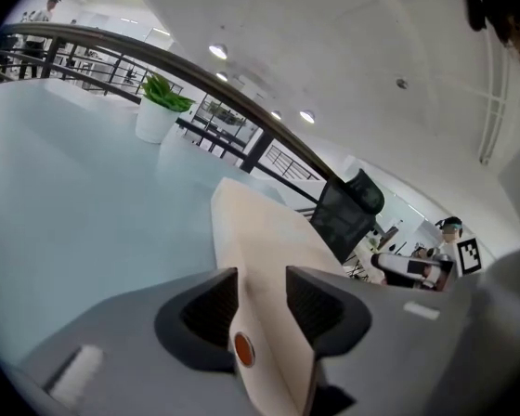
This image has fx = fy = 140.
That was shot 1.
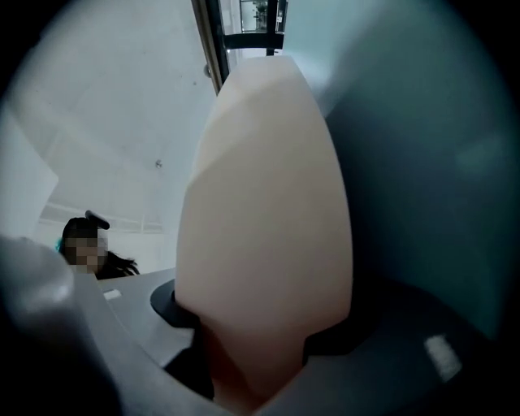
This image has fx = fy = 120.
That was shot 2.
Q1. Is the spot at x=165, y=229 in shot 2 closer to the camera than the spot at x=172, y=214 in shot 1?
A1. no

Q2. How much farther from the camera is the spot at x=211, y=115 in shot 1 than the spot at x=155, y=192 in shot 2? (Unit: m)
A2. 2.89 m

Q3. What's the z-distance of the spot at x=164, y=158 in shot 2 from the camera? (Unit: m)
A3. 2.23 m

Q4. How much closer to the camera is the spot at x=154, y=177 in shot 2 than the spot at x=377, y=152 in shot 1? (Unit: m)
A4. 0.47 m

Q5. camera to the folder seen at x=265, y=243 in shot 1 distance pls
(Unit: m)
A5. 0.15 m

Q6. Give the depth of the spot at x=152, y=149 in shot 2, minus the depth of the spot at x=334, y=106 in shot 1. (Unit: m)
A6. -1.42 m

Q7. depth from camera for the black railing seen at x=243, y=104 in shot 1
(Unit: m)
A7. 0.49 m

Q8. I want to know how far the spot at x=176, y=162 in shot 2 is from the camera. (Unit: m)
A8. 2.47 m

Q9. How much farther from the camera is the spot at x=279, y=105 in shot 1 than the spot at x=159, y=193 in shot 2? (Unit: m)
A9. 2.81 m

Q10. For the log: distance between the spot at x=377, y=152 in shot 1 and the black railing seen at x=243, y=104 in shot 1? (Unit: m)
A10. 3.62 m

